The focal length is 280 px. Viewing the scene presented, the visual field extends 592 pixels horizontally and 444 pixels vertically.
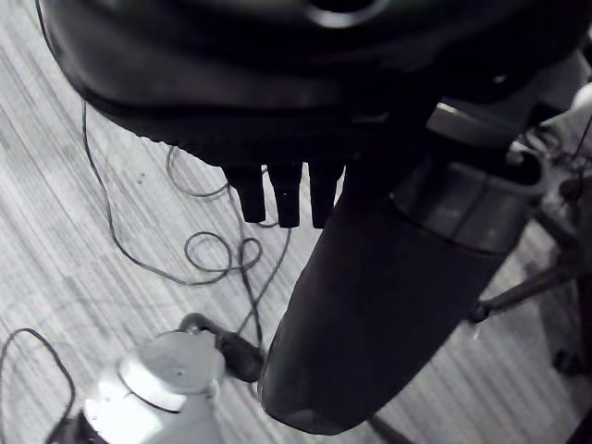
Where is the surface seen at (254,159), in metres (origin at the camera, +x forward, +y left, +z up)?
(0.075, 0.015, 0.020)

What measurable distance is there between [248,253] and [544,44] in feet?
1.918

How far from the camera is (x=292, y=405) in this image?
0.165 metres

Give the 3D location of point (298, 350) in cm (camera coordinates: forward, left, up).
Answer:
(14.1, 0.6, -5.9)

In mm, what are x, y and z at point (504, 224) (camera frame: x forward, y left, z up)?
(95, -66, 3)

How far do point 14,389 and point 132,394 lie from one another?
0.432 meters

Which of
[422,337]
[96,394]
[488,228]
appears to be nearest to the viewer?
[488,228]

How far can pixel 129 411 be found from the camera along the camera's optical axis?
0.252 meters

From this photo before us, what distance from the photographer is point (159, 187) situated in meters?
0.576

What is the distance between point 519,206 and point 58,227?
0.689 meters

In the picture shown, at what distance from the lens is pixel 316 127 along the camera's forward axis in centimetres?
6.2

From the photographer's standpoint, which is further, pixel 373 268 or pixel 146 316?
pixel 146 316

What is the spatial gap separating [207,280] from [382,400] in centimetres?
50.1

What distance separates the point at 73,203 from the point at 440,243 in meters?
0.668

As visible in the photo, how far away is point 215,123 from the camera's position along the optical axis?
0.066m

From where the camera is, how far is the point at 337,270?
0.337 feet

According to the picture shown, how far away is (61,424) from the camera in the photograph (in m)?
0.266

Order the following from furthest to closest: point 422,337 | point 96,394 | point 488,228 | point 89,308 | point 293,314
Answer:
1. point 89,308
2. point 96,394
3. point 293,314
4. point 422,337
5. point 488,228

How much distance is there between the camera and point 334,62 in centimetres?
5.3

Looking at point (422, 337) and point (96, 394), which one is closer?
point (422, 337)

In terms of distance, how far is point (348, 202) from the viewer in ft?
0.299

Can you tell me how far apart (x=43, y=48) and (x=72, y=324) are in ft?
1.802

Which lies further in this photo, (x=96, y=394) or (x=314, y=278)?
(x=96, y=394)
